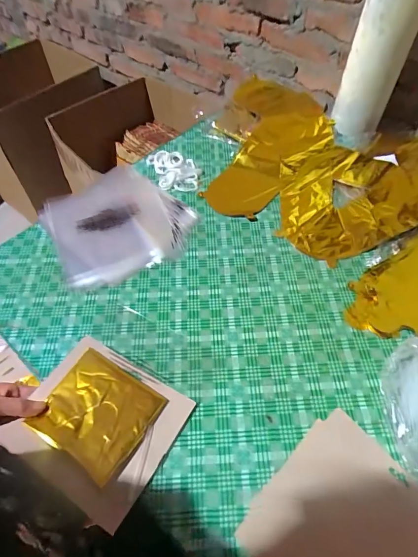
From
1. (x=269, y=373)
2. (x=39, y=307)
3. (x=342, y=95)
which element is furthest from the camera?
(x=342, y=95)

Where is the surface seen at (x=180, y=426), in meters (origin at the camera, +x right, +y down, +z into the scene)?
(-0.036, 0.185, 0.439)

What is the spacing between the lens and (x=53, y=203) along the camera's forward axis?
0.657 meters

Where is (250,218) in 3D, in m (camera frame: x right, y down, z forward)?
(0.077, -0.111, 0.647)

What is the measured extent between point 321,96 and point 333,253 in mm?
536

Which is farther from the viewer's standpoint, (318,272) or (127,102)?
(127,102)

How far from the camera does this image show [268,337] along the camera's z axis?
0.516 metres

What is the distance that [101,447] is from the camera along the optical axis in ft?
1.371

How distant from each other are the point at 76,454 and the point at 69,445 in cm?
1.4

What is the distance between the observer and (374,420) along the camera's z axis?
1.465 ft

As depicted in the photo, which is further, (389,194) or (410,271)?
(389,194)

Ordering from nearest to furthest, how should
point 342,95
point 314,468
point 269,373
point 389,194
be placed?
point 314,468 < point 269,373 < point 389,194 < point 342,95

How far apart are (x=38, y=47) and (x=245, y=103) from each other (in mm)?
1177

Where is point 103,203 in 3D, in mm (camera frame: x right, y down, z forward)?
(-197, -140, 654)

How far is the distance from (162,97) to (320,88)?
581mm

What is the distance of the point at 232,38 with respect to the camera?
3.142 feet

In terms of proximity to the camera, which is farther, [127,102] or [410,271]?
[127,102]

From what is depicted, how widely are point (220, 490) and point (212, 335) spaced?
7.72 inches

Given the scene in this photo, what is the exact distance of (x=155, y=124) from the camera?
4.279ft

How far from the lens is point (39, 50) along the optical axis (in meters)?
1.501

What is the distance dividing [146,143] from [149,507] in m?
1.142

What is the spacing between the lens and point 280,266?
58.9 cm

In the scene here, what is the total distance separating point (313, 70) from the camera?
2.893 ft
